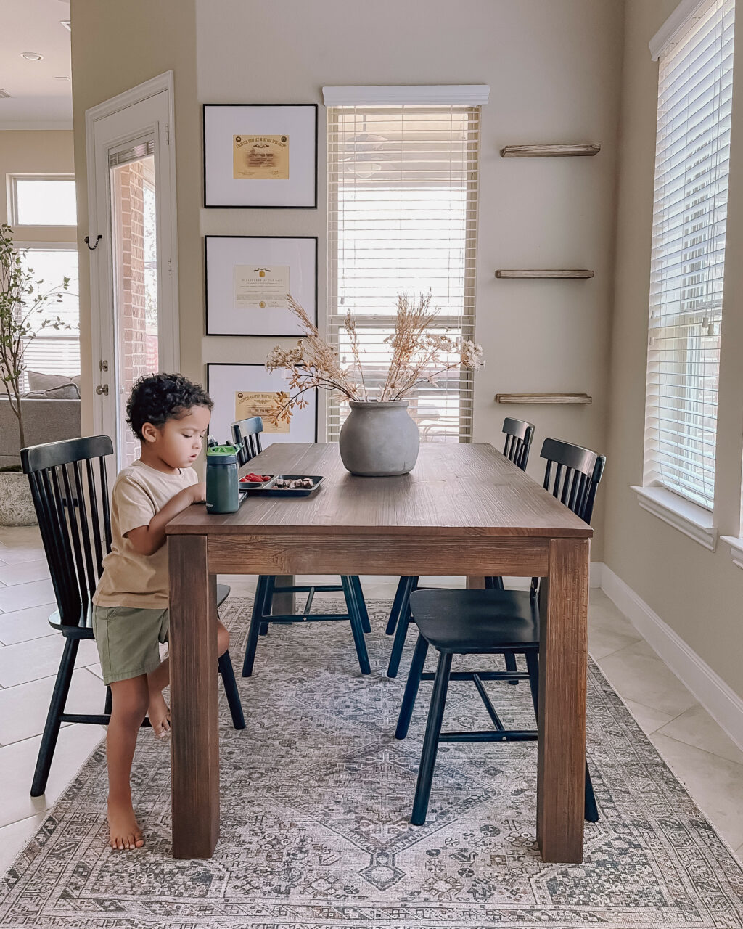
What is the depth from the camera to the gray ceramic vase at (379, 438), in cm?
217.6
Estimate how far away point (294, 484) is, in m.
1.954
